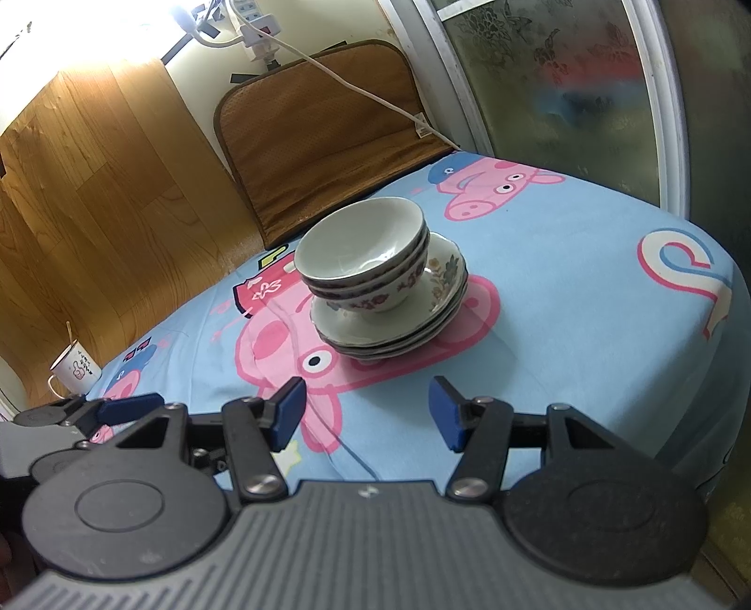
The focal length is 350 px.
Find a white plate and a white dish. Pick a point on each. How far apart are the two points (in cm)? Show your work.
White plate: at (348, 329), depth ≈ 23.5 cm
White dish: at (366, 236), depth ≈ 25.4 cm
Gap across the image ≈ 6.7 cm
Depth gap = 25.4 - 23.5 = 1.9 cm
Distance = sqrt(gap across the image^2 + depth gap^2) = sqrt(6.7^2 + 1.9^2) = 7.0 cm
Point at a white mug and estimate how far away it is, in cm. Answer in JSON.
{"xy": [74, 367], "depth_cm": 48.1}
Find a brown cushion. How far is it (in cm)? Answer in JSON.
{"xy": [306, 145], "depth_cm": 57.6}
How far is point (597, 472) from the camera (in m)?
0.049
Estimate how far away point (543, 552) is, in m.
0.035
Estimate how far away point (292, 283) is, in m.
0.403
